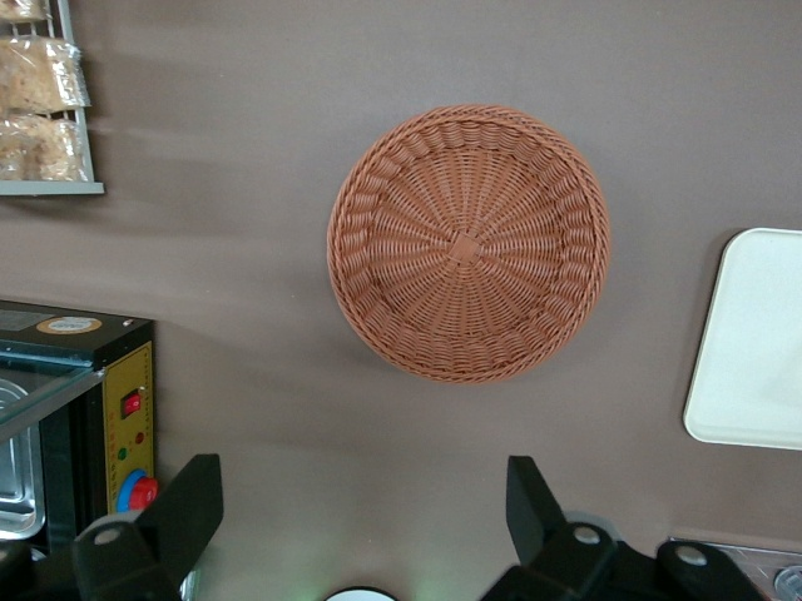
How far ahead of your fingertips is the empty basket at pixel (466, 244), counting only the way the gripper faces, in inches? about 15.6 in
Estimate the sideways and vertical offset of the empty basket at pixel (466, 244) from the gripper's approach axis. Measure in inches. right by 3.3 in, up by 2.3 in
